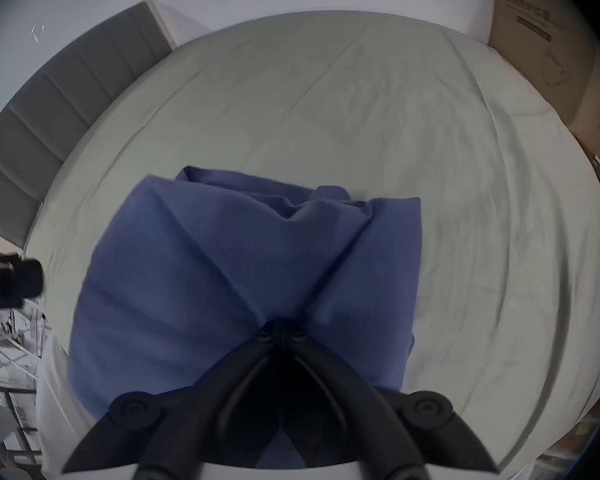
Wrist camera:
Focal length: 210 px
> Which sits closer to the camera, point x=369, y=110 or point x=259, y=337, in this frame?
Depth-wise, of point x=369, y=110 and point x=259, y=337, the nearer is point x=259, y=337.
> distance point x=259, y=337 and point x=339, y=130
Between point x=259, y=337 and point x=339, y=130, the distance is 15.6cm.
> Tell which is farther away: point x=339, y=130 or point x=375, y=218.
Between point x=339, y=130 and point x=375, y=218, the greater distance from the camera belongs to point x=339, y=130.
